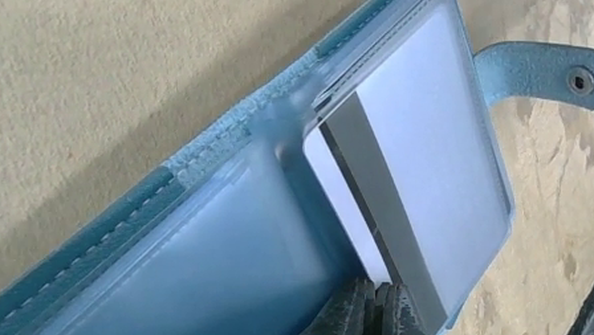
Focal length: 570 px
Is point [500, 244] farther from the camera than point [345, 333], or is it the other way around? Point [500, 244]
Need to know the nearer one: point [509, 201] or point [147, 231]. Point [147, 231]
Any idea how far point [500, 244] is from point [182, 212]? 0.112 m
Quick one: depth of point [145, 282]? 0.107 m
